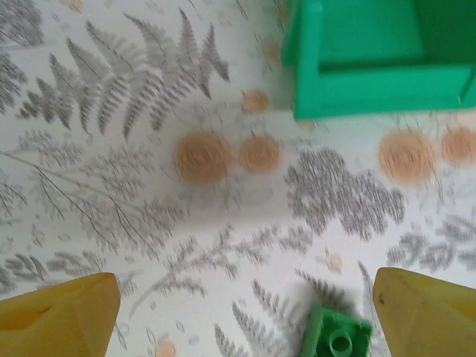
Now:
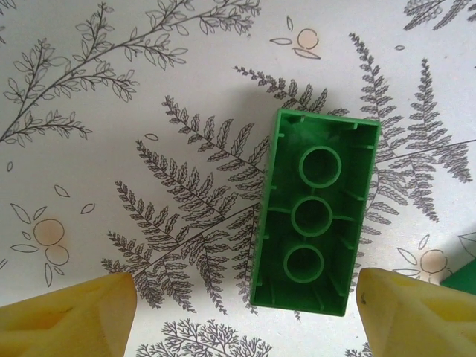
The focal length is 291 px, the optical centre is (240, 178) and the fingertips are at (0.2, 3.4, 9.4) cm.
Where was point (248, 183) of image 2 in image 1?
[293, 339]
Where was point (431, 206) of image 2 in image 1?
out of view
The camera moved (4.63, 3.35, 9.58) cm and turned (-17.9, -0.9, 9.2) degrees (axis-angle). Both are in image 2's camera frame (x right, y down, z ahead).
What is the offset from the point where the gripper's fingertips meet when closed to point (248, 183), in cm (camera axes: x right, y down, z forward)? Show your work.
In image 1: (293, 339)
Lens distortion: small
Without the rotation = (293, 339) rotated by (17.9, 0.9, -9.2) degrees = (308, 226)
Disparity in x = 308 - 248 = 60 px
Pixels from centre = 308 - 240 = 68 px
Depth = (focal length * move right - pixels from centre * move ahead) / disparity = (291 * 4.63 - 68 * 9.58) / 60 = (1347.33 - 651.44) / 60 = 695.89 / 60 = 11.6 cm
Right of the camera = (x - centre x) * depth / focal length = (248 - 240) * 11.6 / 291 = 0.3 cm
Down from the camera = (y - centre y) * depth / focal length = (183 - 178) * 11.6 / 291 = 0.2 cm
From the fingertips = (right, down, depth) - fingertips = (0.3, 0.2, 11.6) - (0.2, 3.4, 9.4) = (0.1, -3.2, 2.2) cm
Would closing now pinch that exact spot? no
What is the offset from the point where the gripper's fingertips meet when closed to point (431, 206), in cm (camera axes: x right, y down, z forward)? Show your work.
In image 1: out of view, so can't triangulate
Estimated depth ~ 11.2 cm
Right of the camera ~ 7.5 cm
Down from the camera ~ 1.1 cm
From the fingertips = (right, down, depth) - fingertips = (7.5, 1.1, 11.2) - (0.2, 3.4, 9.4) = (7.3, -2.3, 1.8) cm
Would closing now pinch that exact spot? no
